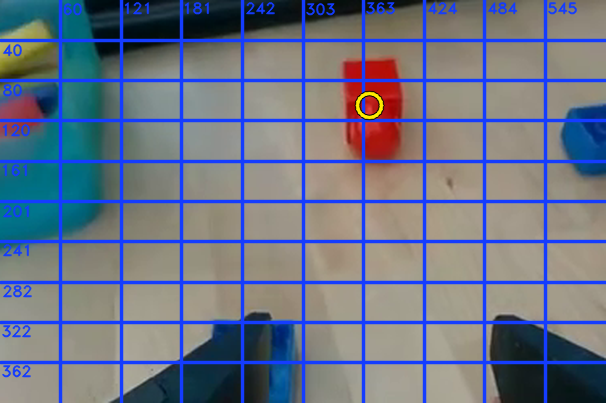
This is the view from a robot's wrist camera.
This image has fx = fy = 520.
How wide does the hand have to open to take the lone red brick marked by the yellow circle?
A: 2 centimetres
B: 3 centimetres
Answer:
B
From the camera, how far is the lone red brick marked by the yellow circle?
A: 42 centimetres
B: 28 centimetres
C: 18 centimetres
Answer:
B
